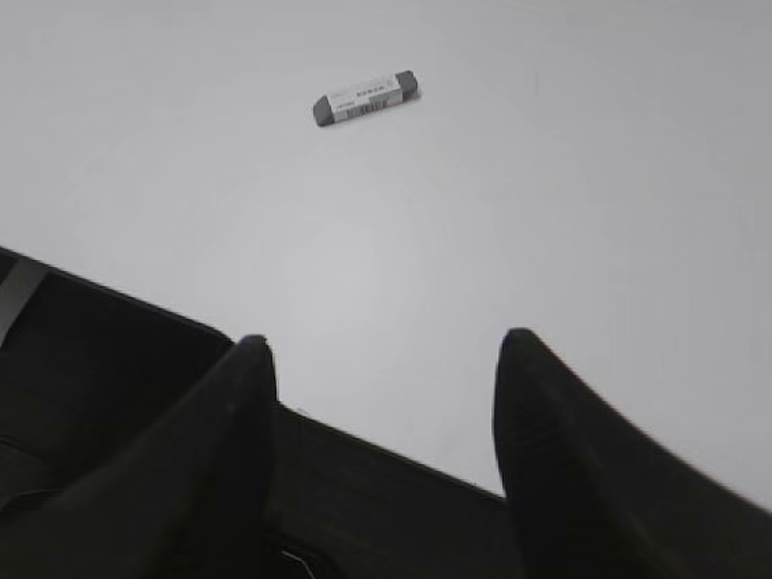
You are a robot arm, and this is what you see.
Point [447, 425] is 0.0cm above the table.
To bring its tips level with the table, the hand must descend 20.7cm.
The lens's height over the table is 32.7cm.
